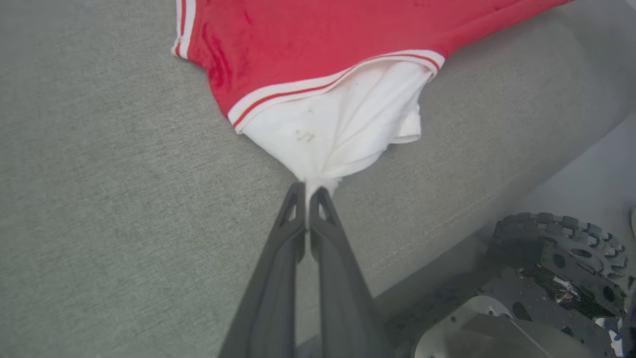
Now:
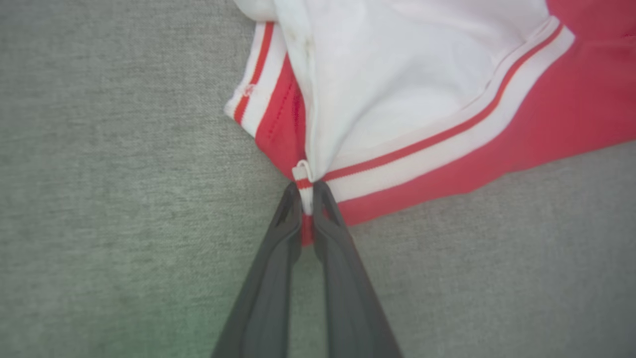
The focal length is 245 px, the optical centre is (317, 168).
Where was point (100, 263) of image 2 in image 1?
[137, 164]
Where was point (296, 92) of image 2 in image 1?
[222, 58]
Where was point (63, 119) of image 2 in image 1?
[99, 103]
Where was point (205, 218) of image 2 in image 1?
[190, 128]
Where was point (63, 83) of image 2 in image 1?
[94, 87]
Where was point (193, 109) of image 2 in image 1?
[169, 81]
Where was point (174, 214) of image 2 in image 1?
[172, 130]
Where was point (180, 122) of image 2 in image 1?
[164, 88]
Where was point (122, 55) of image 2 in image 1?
[124, 67]
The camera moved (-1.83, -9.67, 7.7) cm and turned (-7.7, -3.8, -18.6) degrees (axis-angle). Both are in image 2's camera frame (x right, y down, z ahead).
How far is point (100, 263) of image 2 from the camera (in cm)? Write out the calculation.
Match in image 1: (137, 164)
Lens distortion: too large to triangulate
Depth by eye ≈ 8.7 cm
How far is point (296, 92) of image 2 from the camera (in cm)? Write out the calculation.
Match in image 1: (222, 58)
Lens distortion: small
Corrected for the turn = (222, 58) rotated by (7.7, 3.8, 18.6) degrees = (281, -6)
Disparity in y = -6 - 92 = -98 px
Pixels from centre = -6 - 168 = -174 px
Depth = (focal length · move down - pixels from centre · move ahead) / disparity = (245 · (-9.67) - (-174) · 7.7) / (-98) = (-2369.15 - (-1339.8)) / (-98) = -1029.35 / (-98) = 10.5 cm
